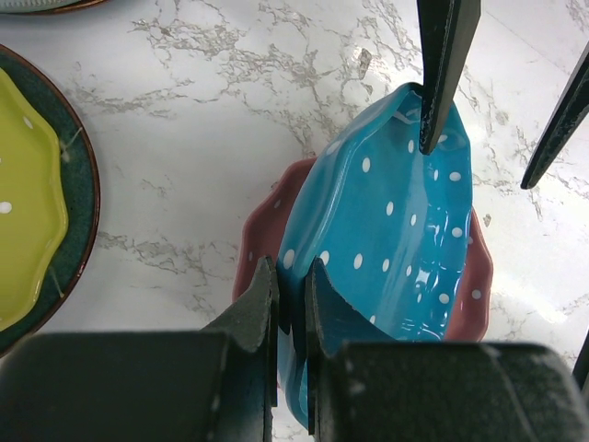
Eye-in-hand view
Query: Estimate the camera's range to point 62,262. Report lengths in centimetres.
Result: The camera is 21.4 cm from point 62,262.
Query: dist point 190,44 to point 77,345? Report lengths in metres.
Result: Straight line: 0.277 m.
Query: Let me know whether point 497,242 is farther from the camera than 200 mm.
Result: yes
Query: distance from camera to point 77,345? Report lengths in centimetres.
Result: About 3.4 cm.
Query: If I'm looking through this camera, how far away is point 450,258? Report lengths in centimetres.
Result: Roughly 25.2 cm.
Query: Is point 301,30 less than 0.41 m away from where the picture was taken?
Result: yes
